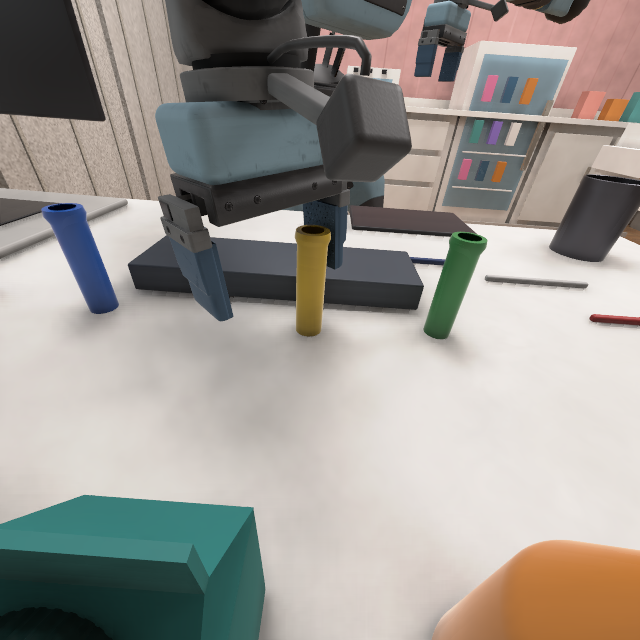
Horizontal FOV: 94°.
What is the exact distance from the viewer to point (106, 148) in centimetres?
199.3

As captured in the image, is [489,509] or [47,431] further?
[47,431]

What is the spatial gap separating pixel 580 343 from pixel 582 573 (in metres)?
0.30

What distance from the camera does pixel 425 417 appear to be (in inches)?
8.06

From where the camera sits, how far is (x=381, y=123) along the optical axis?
0.10m

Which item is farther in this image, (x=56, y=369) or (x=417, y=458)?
(x=56, y=369)

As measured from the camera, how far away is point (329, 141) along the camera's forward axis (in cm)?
10.4

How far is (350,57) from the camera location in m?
2.82

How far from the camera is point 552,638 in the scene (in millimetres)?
62

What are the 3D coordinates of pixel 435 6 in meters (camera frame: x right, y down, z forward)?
(0.230, -0.624, 0.595)

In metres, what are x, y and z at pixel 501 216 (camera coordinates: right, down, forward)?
(1.882, -1.073, 3.099)

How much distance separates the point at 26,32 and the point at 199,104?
0.56m

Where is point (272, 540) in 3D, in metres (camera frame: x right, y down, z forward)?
(-0.022, 0.104, 0.142)

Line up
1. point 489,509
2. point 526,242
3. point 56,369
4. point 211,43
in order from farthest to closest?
point 526,242
point 56,369
point 489,509
point 211,43

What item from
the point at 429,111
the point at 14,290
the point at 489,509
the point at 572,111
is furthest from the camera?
the point at 572,111

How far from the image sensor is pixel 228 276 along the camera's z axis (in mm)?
303

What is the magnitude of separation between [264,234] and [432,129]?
2.89 metres

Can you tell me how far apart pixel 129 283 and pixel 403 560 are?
1.134 feet

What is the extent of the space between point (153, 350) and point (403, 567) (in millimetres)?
222

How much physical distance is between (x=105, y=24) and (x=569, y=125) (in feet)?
11.97

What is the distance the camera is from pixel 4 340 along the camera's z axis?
9.53 inches

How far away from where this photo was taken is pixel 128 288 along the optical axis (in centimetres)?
31.8

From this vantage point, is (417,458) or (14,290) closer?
(417,458)
